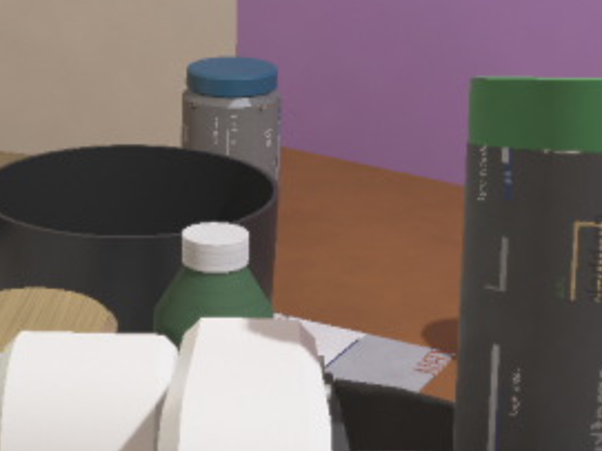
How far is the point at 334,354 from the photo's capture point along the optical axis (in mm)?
857

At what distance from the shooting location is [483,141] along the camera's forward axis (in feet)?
1.122

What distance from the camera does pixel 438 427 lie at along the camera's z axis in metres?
0.393

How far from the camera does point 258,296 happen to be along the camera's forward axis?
0.672 m

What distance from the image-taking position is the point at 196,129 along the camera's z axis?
1020 mm

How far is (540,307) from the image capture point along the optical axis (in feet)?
1.086

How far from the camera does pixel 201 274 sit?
0.662 meters

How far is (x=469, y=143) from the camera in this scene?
350 millimetres
